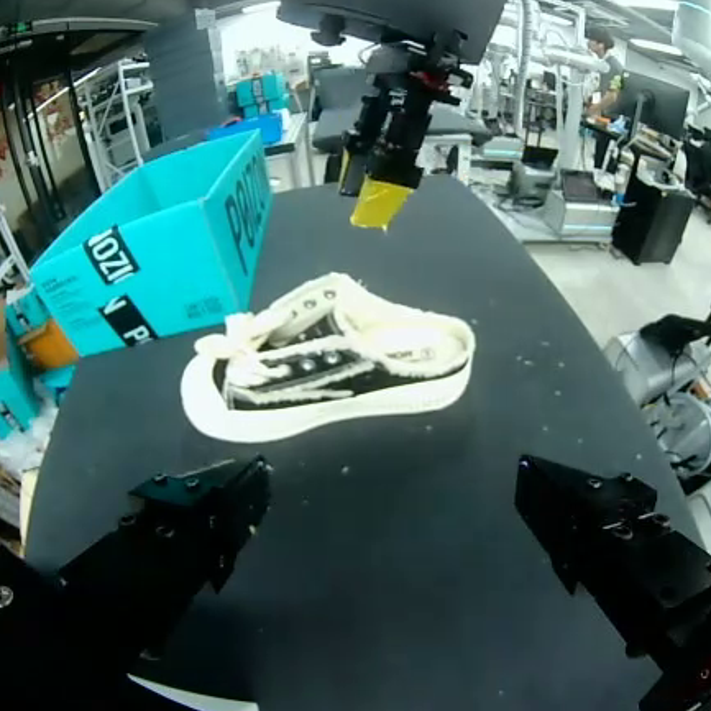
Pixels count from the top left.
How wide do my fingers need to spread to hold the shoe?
~11.6 cm
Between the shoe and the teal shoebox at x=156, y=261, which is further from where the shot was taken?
The teal shoebox
